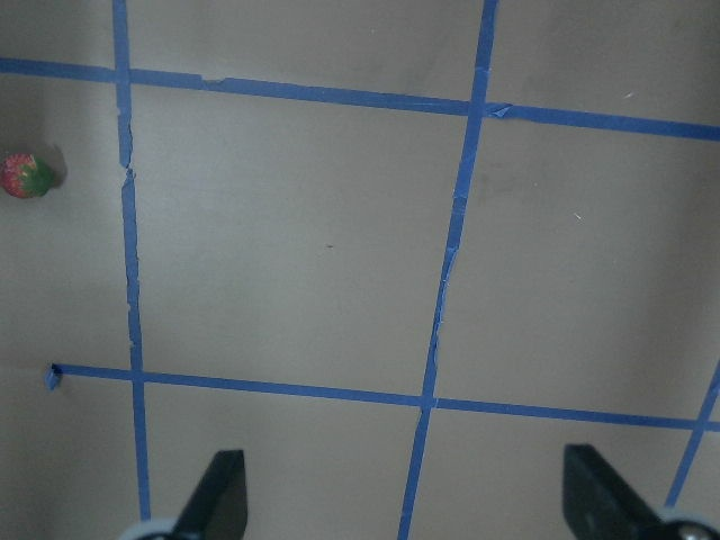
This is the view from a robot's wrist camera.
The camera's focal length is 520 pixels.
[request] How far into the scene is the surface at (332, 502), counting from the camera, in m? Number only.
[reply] 0.477
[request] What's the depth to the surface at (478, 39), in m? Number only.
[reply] 0.343
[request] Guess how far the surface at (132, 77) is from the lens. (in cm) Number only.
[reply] 35.4
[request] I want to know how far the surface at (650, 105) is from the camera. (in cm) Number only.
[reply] 35.5
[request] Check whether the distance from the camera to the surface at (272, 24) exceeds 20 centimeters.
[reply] yes
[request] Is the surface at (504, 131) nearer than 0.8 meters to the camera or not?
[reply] yes
